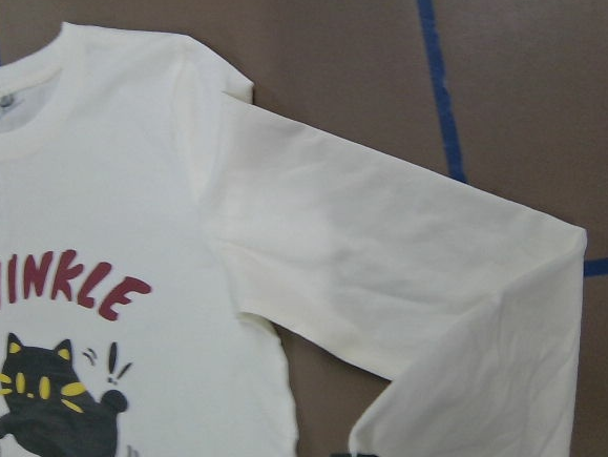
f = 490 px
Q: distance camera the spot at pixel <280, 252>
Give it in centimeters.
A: 36.4
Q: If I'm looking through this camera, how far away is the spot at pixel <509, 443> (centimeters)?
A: 25.7
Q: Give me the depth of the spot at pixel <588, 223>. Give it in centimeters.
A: 29.5
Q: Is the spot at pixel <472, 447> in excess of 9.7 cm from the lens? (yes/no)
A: yes
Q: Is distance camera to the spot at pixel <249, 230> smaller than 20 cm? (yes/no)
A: no
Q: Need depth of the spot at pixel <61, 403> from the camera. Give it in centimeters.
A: 44.0
